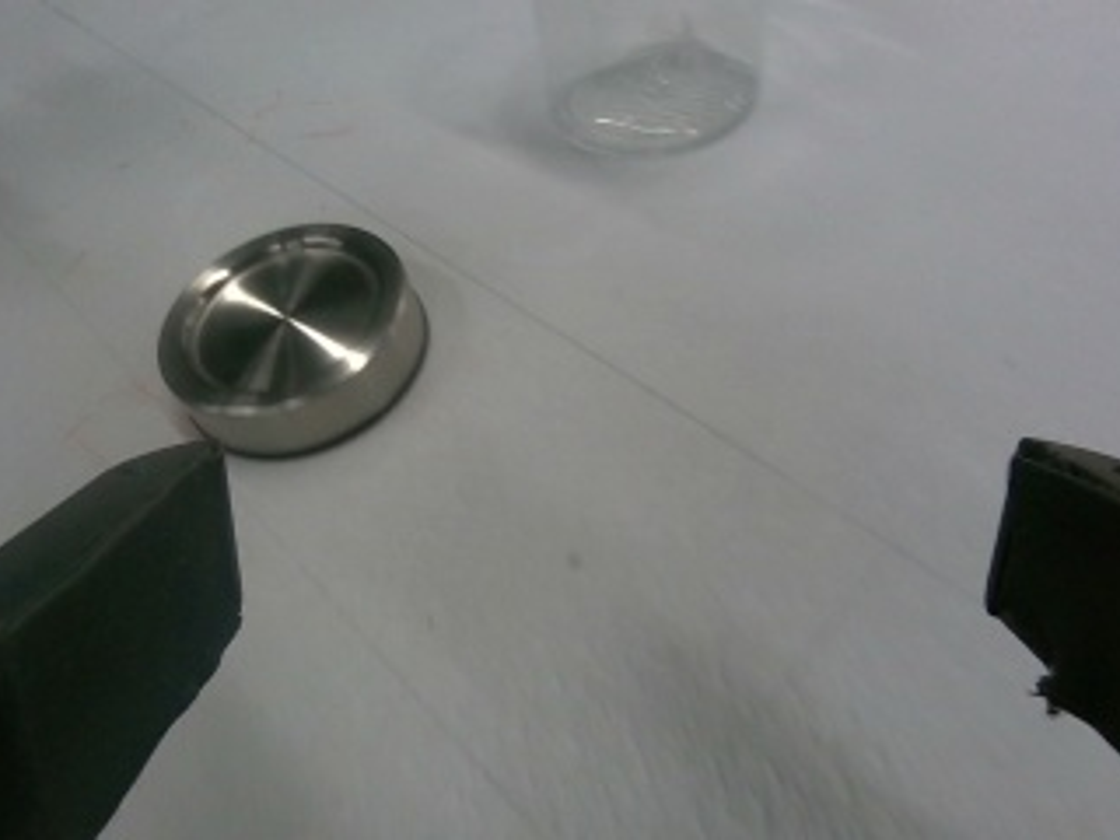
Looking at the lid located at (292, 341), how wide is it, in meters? ~0.07 m.
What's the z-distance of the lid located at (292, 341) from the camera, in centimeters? ~21 cm.
